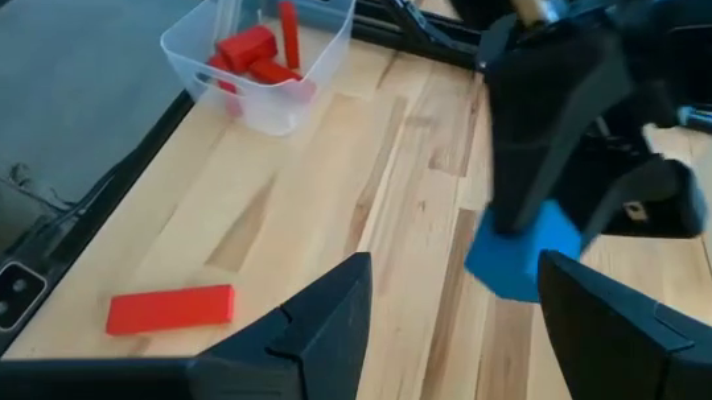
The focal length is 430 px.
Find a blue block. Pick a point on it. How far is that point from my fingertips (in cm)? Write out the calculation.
Where the fingertips would meet: pixel (461, 267), depth ≈ 10.9 cm
Blue block: pixel (503, 258), depth ≈ 15.7 cm
Forward = object depth - fingertip depth = 15.7 - 10.9 = 4.8 cm
Right of the fingertips ≈ 2.0 cm
Down from the fingertips ≈ 0.5 cm
Total distance = √(forward² + right² + down²) = √(4.8² + 2.0² + 0.5²) = 5.2 cm
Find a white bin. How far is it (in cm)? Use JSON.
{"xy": [274, 106], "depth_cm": 43.5}
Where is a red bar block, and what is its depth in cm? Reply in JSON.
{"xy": [285, 7], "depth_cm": 47.6}
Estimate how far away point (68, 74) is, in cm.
147.3
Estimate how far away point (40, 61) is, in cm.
148.2
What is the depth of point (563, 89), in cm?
16.3
